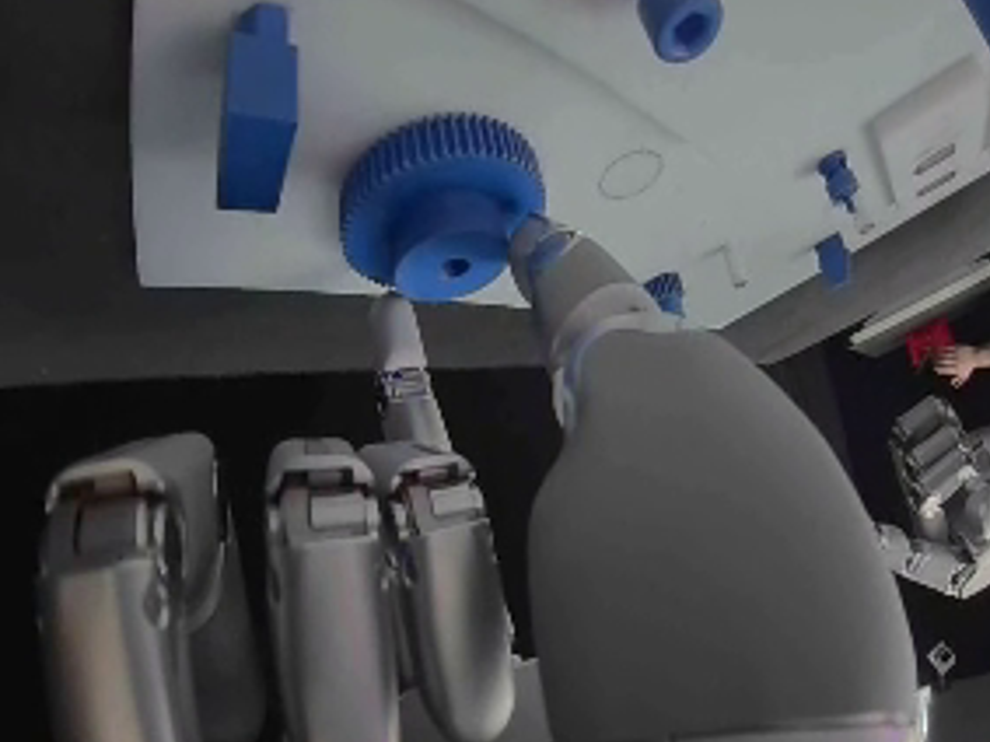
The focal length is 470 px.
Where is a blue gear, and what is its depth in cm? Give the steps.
Location: (432, 211)
Edges: (442, 117), (442, 299)
Size in pixels = 299 - 117 = 182 px
True size ≈ 4.8 cm
Depth = focal length * true size / size in pixels = 470 * 4.8 / 182 = 12.4 cm
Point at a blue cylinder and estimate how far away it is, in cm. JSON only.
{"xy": [676, 8], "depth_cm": 6.2}
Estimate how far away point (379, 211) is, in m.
0.116
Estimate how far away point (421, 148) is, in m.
0.106
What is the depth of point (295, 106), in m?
0.064
